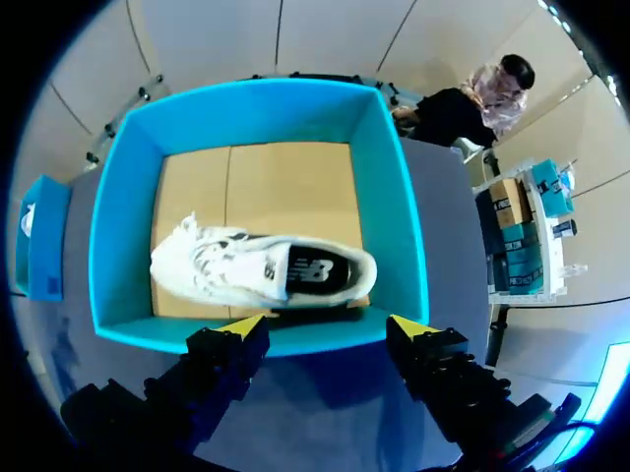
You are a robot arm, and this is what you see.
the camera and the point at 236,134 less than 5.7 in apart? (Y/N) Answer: N
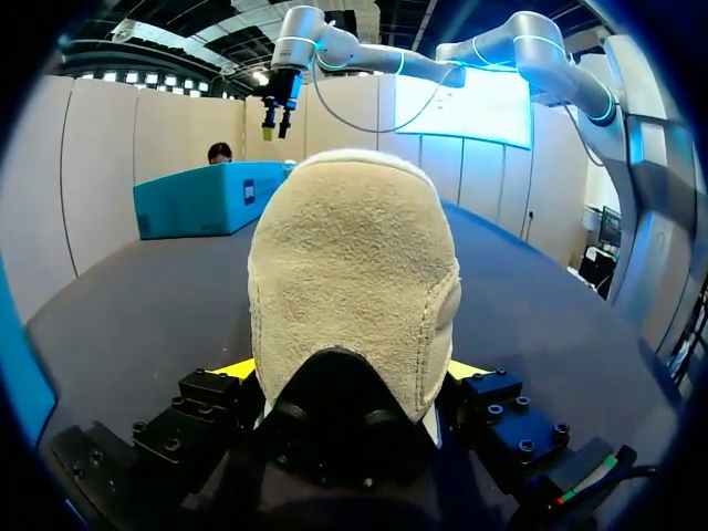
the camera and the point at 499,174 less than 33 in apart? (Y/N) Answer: N
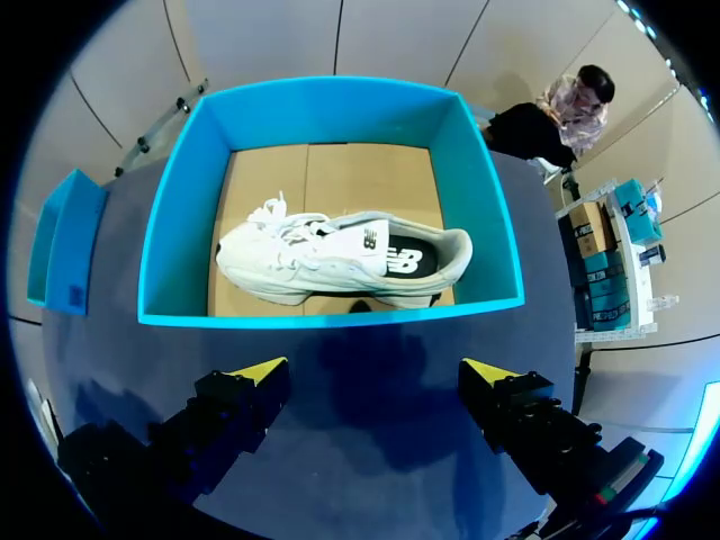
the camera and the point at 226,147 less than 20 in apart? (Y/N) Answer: Y
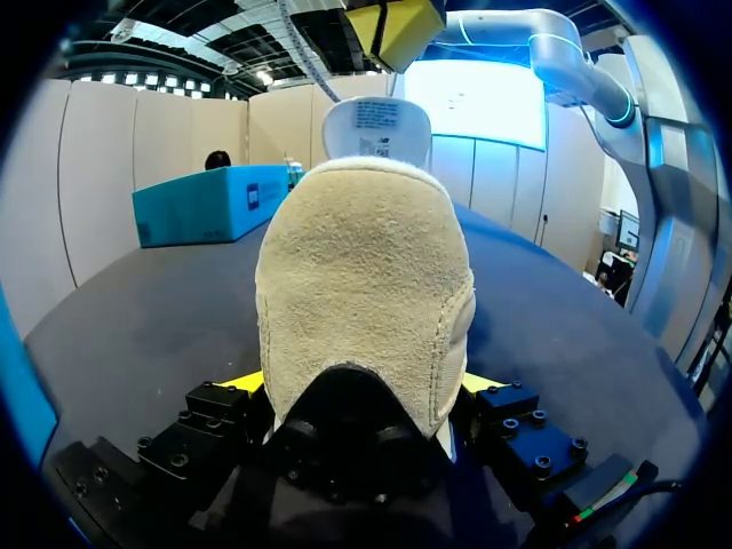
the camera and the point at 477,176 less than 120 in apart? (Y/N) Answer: Y
